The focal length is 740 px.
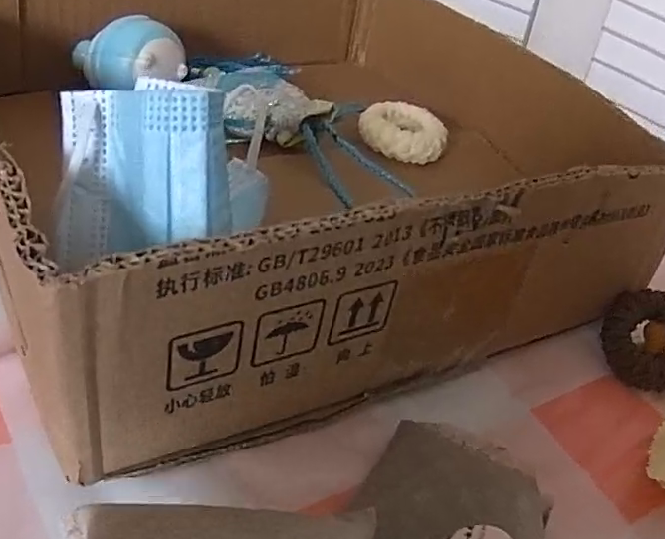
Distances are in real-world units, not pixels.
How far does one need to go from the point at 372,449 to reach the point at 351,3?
306 millimetres

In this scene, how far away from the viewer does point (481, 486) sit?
20.9 cm

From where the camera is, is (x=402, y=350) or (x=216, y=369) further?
(x=402, y=350)

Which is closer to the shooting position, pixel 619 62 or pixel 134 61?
pixel 134 61

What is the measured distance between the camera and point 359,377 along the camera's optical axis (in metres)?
0.231

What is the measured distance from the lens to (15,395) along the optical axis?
22.0 centimetres

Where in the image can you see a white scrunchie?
(402, 129)

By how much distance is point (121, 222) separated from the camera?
19.7 centimetres

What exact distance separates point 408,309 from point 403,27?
0.832ft

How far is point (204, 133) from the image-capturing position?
7.51 inches

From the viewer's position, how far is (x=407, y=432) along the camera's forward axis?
0.231 meters

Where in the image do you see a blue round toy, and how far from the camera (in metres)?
[127,51], 0.330 metres

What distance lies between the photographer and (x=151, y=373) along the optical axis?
0.585 ft

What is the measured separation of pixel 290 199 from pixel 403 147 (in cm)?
6.5

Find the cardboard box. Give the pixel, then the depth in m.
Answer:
(328, 328), 0.207 m

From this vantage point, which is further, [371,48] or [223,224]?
[371,48]

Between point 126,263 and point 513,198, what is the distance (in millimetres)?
116

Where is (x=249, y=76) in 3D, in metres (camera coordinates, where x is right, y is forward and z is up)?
(-0.039, 0.360, 0.097)

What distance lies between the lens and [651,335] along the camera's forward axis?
296 mm

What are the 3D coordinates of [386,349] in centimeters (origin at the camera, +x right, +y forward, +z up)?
(1.7, 23.0, -2.4)
